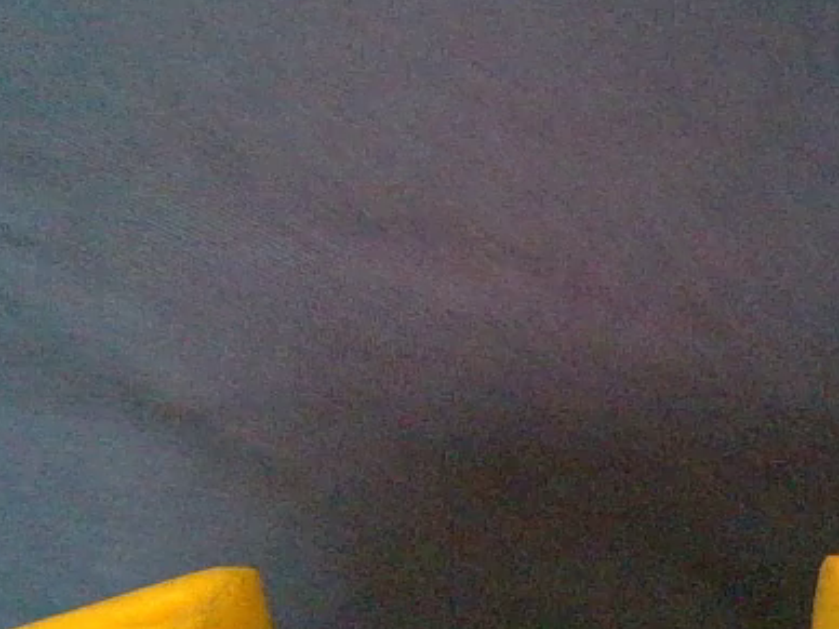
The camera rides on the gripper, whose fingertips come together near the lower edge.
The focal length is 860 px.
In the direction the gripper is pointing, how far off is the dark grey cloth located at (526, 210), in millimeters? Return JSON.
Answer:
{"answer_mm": 53}
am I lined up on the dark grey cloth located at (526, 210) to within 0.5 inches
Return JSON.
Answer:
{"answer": false}
